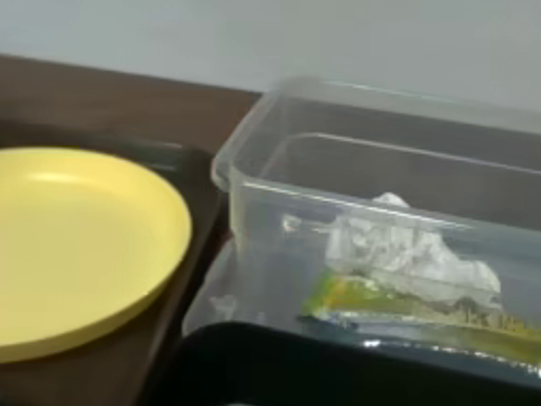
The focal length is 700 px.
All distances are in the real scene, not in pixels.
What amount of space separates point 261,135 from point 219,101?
0.881 ft

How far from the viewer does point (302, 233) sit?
0.330 m

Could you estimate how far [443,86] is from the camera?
0.586 meters

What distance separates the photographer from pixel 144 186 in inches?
17.34

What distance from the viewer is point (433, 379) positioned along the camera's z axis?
283 millimetres

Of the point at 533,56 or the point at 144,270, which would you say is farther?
the point at 533,56

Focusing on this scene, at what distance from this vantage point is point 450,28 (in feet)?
1.839

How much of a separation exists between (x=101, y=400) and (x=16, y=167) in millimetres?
198

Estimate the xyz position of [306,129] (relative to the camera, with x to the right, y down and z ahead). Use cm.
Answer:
(2.1, -4.0, 37.7)

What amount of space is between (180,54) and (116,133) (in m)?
0.149

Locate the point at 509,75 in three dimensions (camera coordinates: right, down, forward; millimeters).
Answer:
(203, -108, 567)

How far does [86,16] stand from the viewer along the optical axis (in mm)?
633

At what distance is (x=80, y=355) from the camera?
33.4 cm

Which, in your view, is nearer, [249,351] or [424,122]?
[249,351]

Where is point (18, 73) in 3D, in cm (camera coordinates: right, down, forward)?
(-21.9, -11.4, 63.4)

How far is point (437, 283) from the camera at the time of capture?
0.347m

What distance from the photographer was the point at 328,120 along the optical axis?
37.7 cm

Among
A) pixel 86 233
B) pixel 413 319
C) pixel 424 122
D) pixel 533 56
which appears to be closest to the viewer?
pixel 413 319

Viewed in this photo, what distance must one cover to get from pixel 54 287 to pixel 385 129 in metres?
0.193

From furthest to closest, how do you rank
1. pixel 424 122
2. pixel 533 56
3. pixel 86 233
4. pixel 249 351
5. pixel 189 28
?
pixel 189 28, pixel 533 56, pixel 86 233, pixel 424 122, pixel 249 351

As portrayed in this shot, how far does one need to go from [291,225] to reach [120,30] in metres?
0.376

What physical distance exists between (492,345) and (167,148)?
0.268 metres
